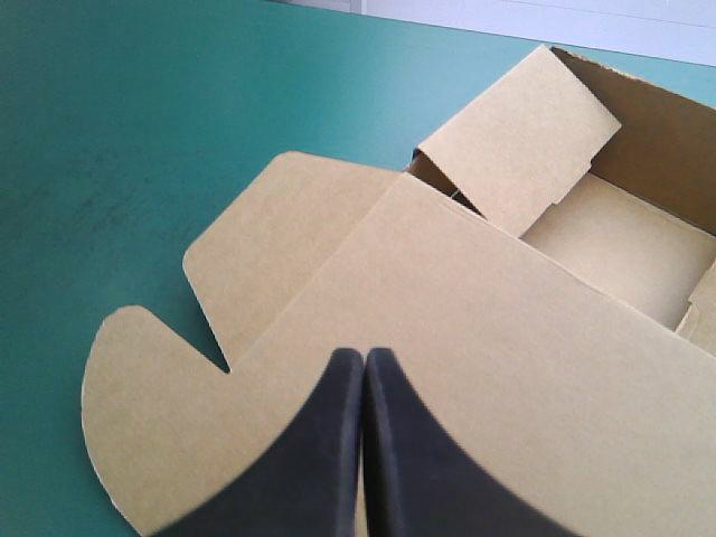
**Question:** What distance separates the spot at column 675, row 474 from the camera?
**Answer:** 287 mm.

**Question:** Of the spot at column 286, row 258 and the spot at column 621, row 506, which sits deeper in the scene?
**Answer:** The spot at column 286, row 258.

**Question:** depth of the spot at column 269, row 416
**Answer:** 341 mm.

